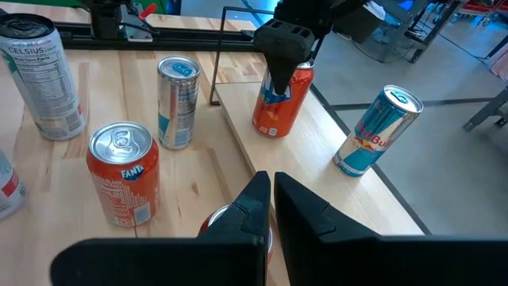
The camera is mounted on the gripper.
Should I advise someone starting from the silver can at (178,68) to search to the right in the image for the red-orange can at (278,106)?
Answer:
yes
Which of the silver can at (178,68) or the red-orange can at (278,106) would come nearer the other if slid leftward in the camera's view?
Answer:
the red-orange can
